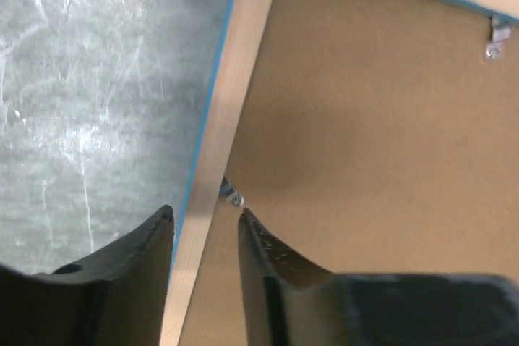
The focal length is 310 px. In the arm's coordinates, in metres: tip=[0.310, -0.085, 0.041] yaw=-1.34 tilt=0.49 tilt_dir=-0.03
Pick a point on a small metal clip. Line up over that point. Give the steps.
Small metal clip: pixel (502, 29)
Going straight down, the gripper lands at: (204, 201)
Offset right in the picture ~ 0.140 m
Offset up in the picture ~ 0.081 m
Picture right, in the arm's axes = (cos(yaw), sin(yaw)) = (cos(-1.34), sin(-1.34)) = (0.229, -0.973)
Picture up, in the arm's axes = (-sin(yaw), cos(yaw)) = (0.973, 0.229)
Move = offset right * picture right + offset up * picture up = 0.140 * (0.229, -0.973) + 0.081 * (0.973, 0.229) = (0.111, -0.118) m
New position = tip + move = (0.310, -0.085) + (0.111, -0.118) = (0.421, -0.203) m
Distance to move = sqrt(0.111**2 + (-0.118)**2) = 0.162 m
Lined up already (within 0.02 m)? 0.162 >= 0.02, so no
